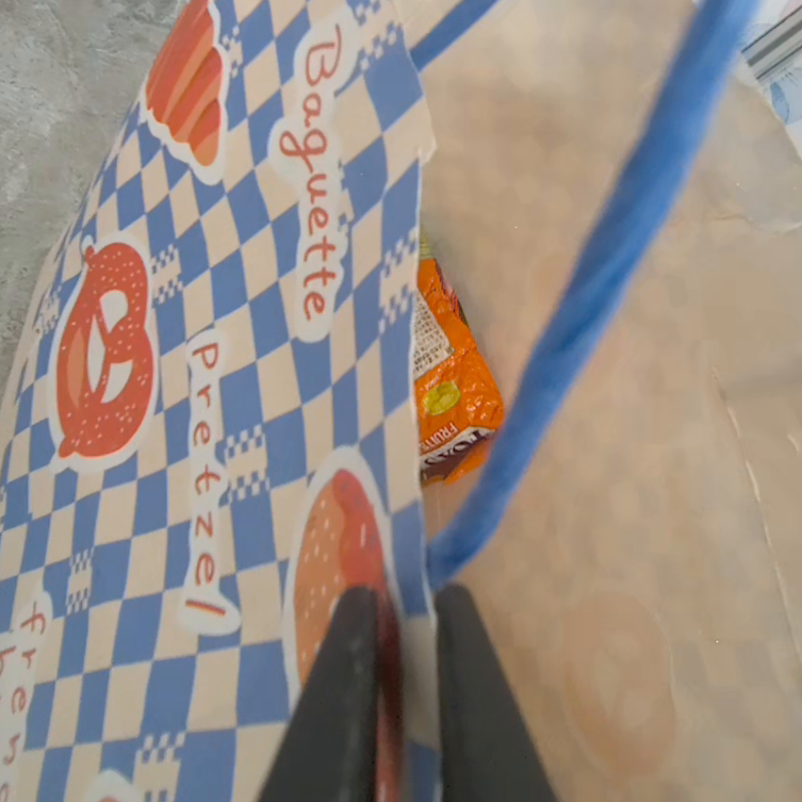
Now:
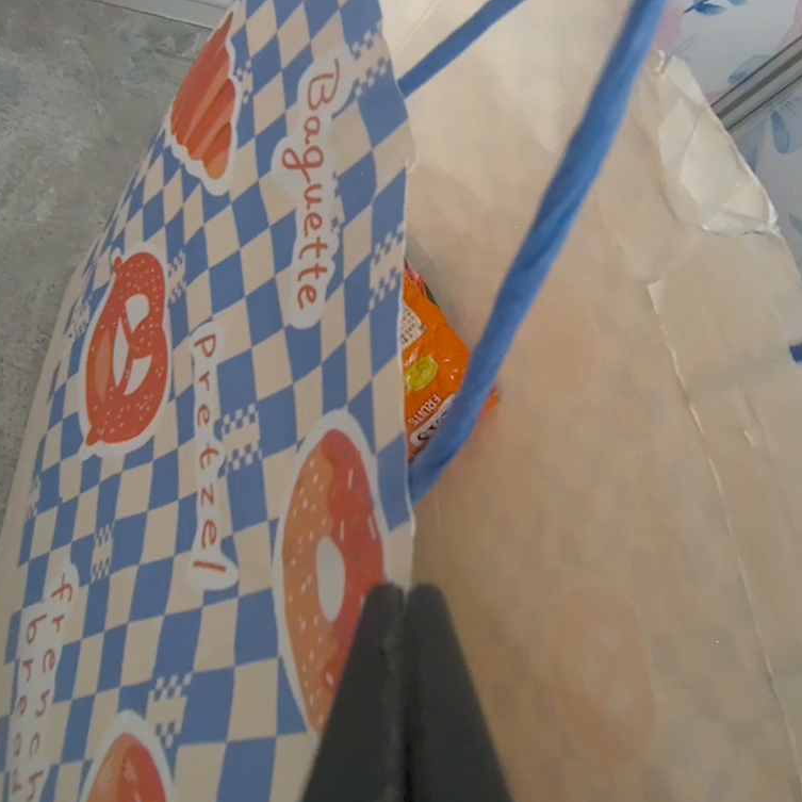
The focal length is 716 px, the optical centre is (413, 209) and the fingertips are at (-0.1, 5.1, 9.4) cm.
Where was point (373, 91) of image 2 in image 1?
[381, 63]
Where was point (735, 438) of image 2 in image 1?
[777, 442]
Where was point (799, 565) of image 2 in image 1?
out of view
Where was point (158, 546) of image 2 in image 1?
[144, 580]
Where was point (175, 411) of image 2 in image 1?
[163, 426]
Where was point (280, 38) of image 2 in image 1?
[272, 0]
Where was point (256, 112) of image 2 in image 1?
[247, 87]
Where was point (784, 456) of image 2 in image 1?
out of view
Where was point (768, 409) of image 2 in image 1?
out of view
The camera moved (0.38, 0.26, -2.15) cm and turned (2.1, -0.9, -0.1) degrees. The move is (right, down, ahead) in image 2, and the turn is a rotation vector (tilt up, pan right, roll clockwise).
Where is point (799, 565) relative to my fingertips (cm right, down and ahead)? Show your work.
Match in image 1: out of view, so can't triangulate
Depth: about 19.5 cm
Right of the camera: about 10.6 cm
Down from the camera: about 9.1 cm
Offset = (right, down, depth) - fingertips = (10.6, 9.1, 19.5) - (-0.1, 5.1, 9.4) = (10.7, 4.0, 10.1) cm
Between the fingers? no
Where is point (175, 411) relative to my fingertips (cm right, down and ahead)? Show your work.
Match in image 1: (163, 426)
Lens distortion: small
Without the rotation = (163, 426) rotated by (-2.1, 0.9, 0.1) degrees = (172, 453)
Parallax in y = 453 - 411 = 42 px
Pixels from centre = 453 - 209 = 244 px
Depth = (focal length * move down - pixels from centre * move ahead) / parallax = (716 * 0.26 - 244 * (-2.15)) / 42 = (186.16 - (-524.6)) / 42 = 710.76 / 42 = 16.9 cm
Right of the camera: about -5.6 cm
Down from the camera: about 4.4 cm
Offset = (right, down, depth) - fingertips = (-5.6, 4.4, 16.9) - (-0.1, 5.1, 9.4) = (-5.5, -0.7, 7.5) cm
Between the fingers? no
